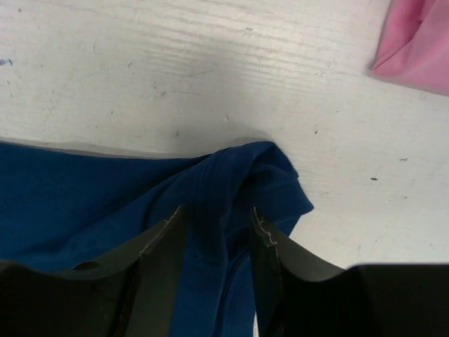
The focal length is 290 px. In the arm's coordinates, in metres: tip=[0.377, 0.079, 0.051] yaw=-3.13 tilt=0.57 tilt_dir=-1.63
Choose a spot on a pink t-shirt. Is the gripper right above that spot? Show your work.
Pink t-shirt: pixel (429, 44)
Spot straight below the gripper: (216, 213)
Gap right in the picture ≈ 0.097 m
Gap up in the picture ≈ 0.081 m
Picture right, in the arm's axes = (cos(yaw), sin(yaw)) = (cos(-3.13), sin(-3.13)) = (-1.000, -0.012)
Picture up, in the arm's axes = (-sin(yaw), cos(yaw)) = (0.012, -1.000)
Move = gap right · picture right + gap up · picture up = 0.097 · (-1.000, -0.012) + 0.081 · (0.012, -1.000) = (-0.096, -0.082) m
New position = tip + move = (0.377, 0.079) + (-0.096, -0.082) = (0.281, -0.003) m
Length of the move = √((-0.096)² + (-0.082)²) = 0.126 m
Lined up (within 0.02 m)? 0.126 ≥ 0.02, so no
